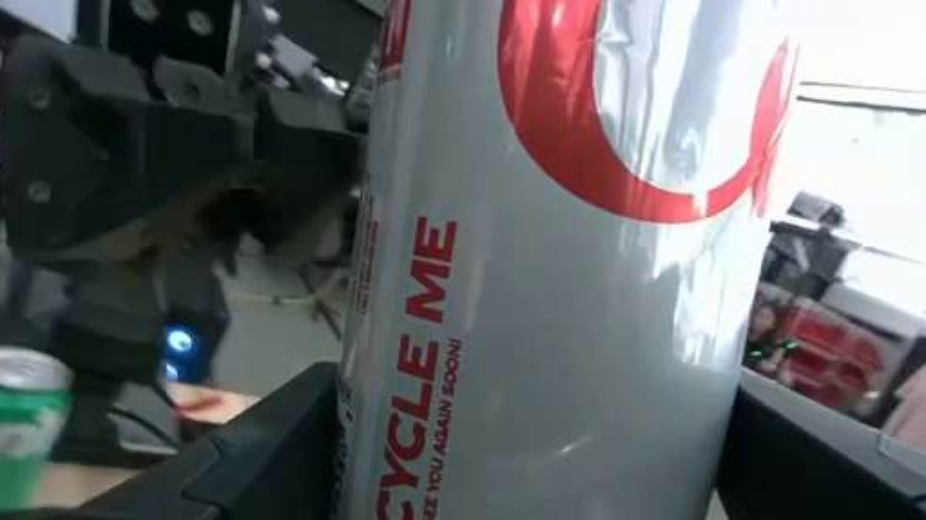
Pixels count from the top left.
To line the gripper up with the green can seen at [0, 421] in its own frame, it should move 33.0 centimetres to the left and 15.9 centimetres down.
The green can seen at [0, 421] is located 43.5 centimetres from the end effector's fingertips.
